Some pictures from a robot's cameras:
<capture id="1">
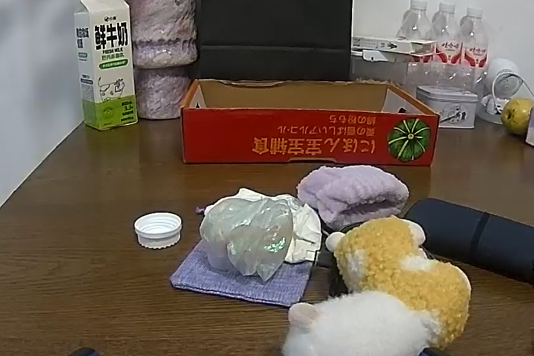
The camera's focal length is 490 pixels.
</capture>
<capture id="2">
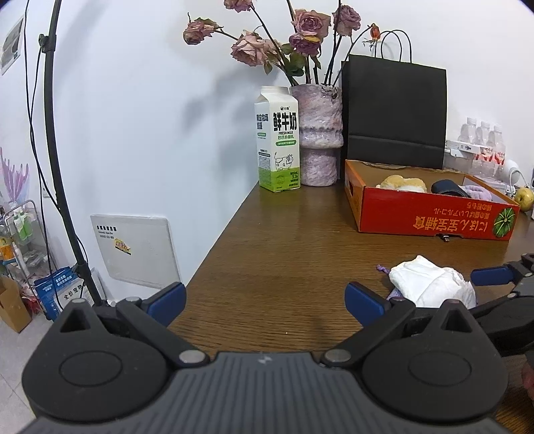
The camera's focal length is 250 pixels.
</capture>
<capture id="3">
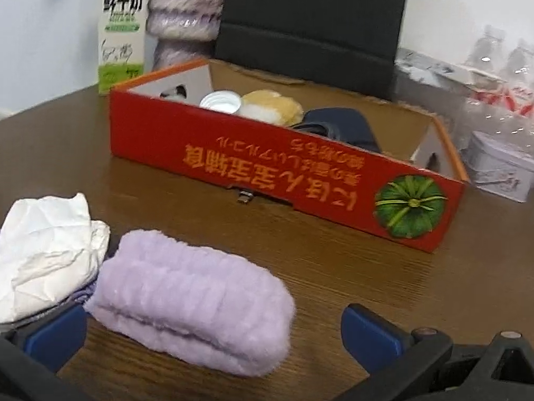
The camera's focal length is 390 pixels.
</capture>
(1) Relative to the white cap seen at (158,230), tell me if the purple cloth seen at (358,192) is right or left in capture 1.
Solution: right
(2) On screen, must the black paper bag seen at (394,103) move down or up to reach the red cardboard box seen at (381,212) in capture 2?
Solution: down
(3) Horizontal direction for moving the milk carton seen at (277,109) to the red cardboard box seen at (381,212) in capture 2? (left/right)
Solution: right
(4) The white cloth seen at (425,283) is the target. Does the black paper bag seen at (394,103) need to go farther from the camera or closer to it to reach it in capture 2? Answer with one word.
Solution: closer
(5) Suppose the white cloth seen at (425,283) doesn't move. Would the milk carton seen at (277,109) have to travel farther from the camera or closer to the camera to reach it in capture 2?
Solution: closer
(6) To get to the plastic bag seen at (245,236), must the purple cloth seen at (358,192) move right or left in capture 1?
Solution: left
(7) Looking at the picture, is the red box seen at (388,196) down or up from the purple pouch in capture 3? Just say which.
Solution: up
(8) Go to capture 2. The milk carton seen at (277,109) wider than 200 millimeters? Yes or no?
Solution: No.
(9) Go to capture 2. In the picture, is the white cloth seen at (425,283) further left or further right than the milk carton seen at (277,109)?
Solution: right
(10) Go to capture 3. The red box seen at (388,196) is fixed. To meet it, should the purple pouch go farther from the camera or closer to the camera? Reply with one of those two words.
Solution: farther
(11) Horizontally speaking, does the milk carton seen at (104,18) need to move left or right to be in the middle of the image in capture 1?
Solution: right
